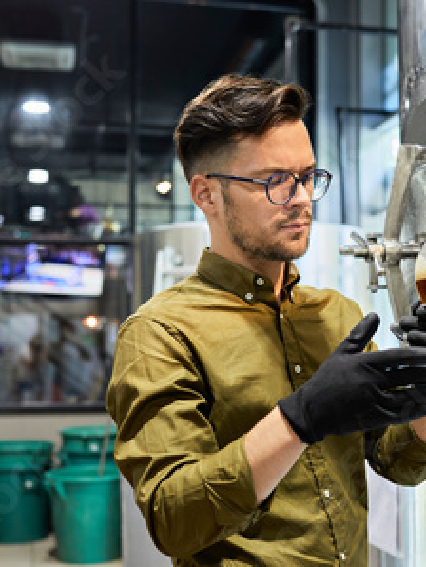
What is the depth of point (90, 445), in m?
5.438
